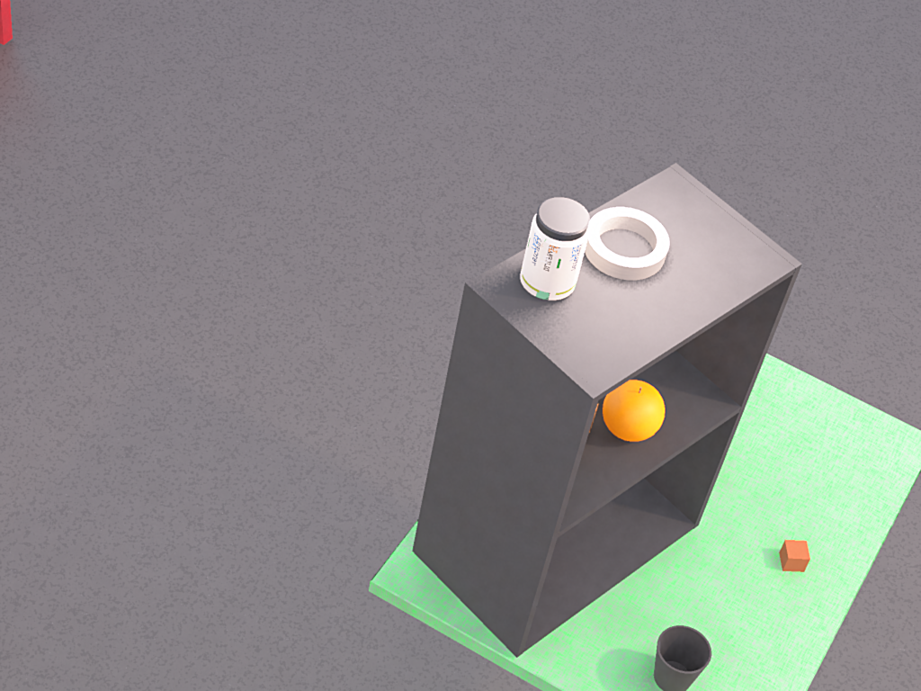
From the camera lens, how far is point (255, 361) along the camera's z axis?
4051 millimetres

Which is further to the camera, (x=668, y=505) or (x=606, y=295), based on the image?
(x=668, y=505)

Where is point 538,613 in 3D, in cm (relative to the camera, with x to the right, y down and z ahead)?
(11.2, 38.6, 260.0)

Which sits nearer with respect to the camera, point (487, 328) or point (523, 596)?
point (487, 328)

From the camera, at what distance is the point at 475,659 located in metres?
3.61

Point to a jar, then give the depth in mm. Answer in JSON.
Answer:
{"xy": [555, 248], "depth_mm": 2152}

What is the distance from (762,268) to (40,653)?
5.969 ft

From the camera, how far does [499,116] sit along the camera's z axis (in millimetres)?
4713

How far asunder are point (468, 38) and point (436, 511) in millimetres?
2597

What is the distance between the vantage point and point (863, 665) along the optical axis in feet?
12.23

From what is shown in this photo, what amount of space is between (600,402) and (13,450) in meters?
1.73

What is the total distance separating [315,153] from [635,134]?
2.806 feet

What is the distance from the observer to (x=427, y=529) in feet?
8.50

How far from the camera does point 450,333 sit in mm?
4185

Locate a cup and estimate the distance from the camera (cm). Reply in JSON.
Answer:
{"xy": [680, 658], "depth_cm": 257.9}

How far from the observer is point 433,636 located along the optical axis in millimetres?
3634

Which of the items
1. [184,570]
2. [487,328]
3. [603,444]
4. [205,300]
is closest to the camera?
[487,328]

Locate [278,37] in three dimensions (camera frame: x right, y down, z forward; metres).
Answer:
(-0.486, -0.822, 4.806)

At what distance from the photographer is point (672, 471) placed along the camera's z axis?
8.949 ft
